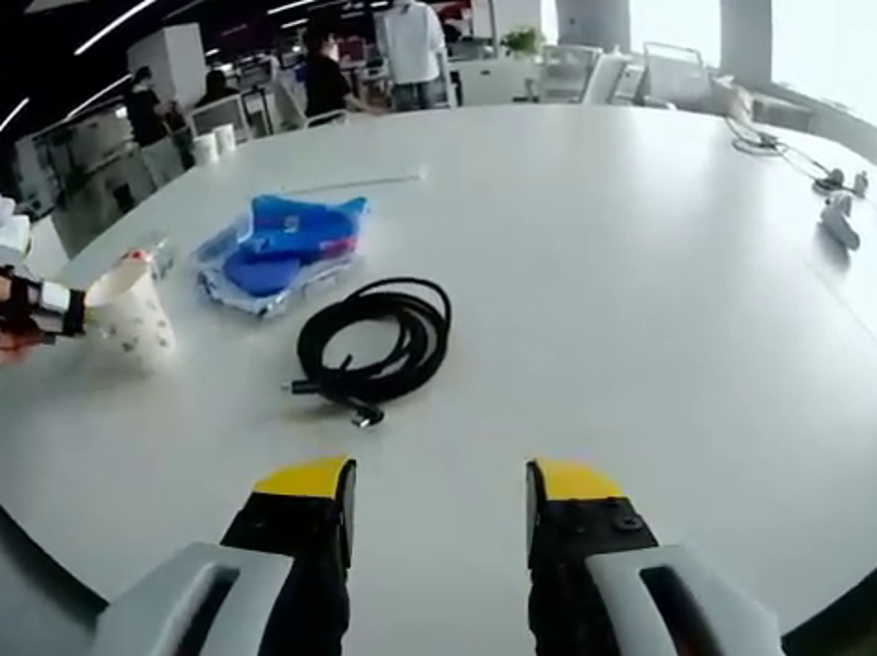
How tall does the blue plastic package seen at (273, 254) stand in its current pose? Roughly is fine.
5 centimetres

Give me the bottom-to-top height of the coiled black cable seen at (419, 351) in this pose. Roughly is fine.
2 centimetres

